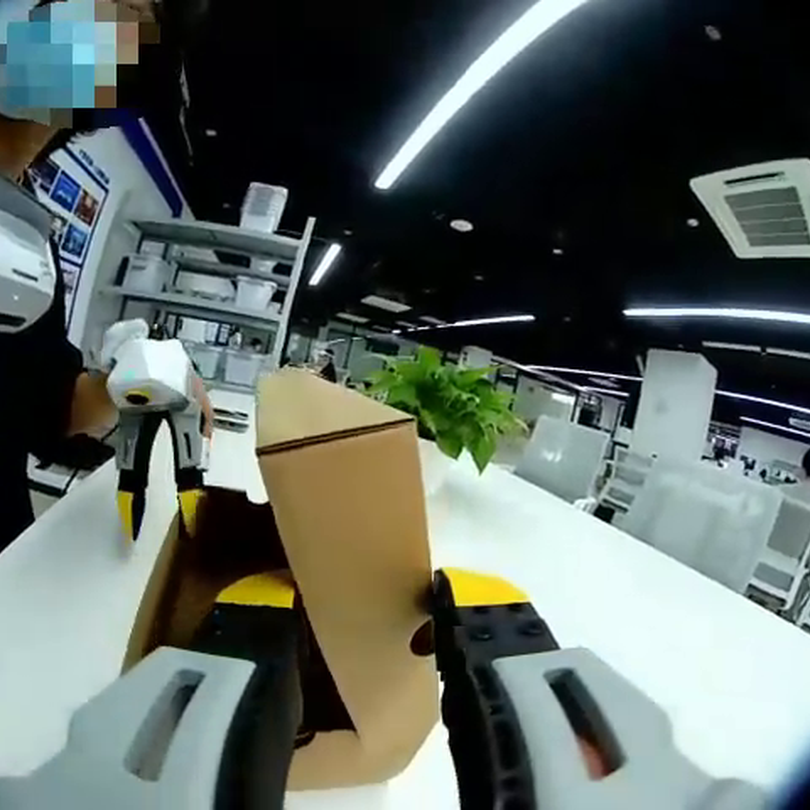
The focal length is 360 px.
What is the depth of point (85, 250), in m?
1.583
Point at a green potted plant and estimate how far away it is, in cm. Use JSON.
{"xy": [456, 404], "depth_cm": 72.6}
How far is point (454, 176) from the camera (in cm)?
231.5
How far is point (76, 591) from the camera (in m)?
0.224
